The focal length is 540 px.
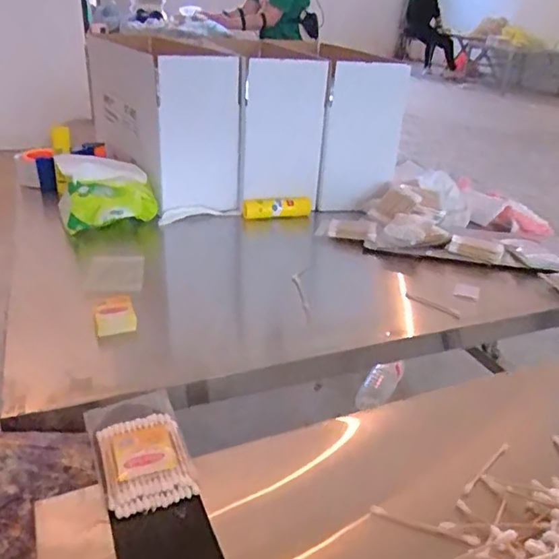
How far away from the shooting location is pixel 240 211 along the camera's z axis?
0.898 m

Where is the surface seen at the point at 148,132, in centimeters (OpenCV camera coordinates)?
(-20.5, -23.1, 84.4)

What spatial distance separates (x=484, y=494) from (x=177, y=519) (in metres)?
0.225

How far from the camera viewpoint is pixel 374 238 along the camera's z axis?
2.637 ft

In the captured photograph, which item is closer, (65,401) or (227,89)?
(65,401)

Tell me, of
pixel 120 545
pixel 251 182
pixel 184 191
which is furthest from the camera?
pixel 251 182

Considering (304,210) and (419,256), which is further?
(304,210)

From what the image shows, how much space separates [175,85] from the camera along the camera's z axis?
0.909 meters

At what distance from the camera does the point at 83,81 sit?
245.0 centimetres

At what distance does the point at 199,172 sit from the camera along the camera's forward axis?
93.6cm

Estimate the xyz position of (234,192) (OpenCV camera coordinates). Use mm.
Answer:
(-75, -146, 905)

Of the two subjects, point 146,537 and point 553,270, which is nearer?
point 146,537

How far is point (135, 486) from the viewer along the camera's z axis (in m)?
0.368

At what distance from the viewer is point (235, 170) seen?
895mm

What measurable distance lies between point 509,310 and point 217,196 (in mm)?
506

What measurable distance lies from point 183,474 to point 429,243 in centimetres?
56.0

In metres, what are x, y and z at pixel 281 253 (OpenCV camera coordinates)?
(0.003, -0.044, 0.908)

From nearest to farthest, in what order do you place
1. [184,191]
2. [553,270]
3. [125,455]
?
[125,455] → [553,270] → [184,191]

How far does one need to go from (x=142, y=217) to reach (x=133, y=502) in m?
0.533

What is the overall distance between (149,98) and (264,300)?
1.270 ft

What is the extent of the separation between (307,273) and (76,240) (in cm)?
36.3

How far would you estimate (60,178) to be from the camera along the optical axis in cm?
92.4

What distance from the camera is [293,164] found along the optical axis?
1028 millimetres
